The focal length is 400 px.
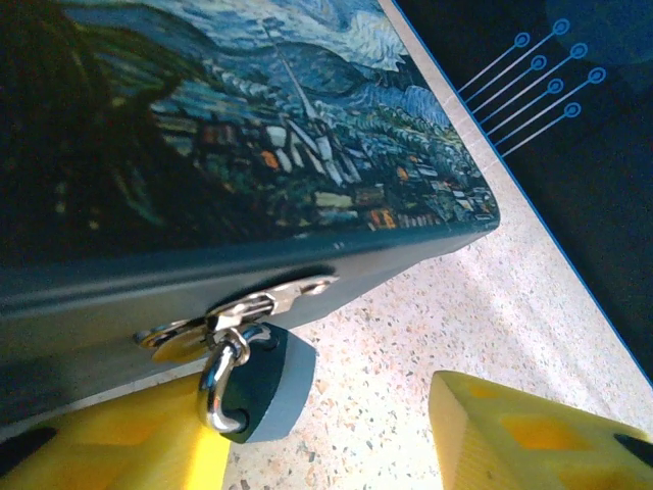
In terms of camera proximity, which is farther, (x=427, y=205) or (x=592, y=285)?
(x=592, y=285)

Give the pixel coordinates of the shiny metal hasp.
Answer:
(265, 304)

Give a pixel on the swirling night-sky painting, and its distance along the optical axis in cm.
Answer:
[255,153], 5.0 cm

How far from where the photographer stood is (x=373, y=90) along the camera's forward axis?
89 millimetres

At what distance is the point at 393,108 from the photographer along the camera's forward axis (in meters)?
0.09

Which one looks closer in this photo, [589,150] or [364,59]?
[364,59]

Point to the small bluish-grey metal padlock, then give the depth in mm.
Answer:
(267,383), 78 mm

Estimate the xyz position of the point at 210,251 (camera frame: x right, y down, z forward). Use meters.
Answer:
(-0.011, 0.001, 0.038)

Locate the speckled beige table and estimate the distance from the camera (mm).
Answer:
[408, 327], 187 mm

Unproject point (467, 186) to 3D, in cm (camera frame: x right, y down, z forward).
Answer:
(3.6, -1.5, 10.2)

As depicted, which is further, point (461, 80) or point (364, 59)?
point (461, 80)

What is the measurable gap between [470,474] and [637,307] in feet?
1.83

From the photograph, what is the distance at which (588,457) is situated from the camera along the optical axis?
0.186 ft

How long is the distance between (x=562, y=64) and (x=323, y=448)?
0.55 metres

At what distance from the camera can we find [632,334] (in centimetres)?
49.8

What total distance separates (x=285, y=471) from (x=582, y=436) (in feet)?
0.26

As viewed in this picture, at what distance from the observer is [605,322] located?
17.64 inches

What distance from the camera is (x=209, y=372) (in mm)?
65

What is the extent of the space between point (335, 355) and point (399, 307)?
0.05 metres

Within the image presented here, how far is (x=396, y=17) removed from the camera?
1.602 feet

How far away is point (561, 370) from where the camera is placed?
29.0 centimetres
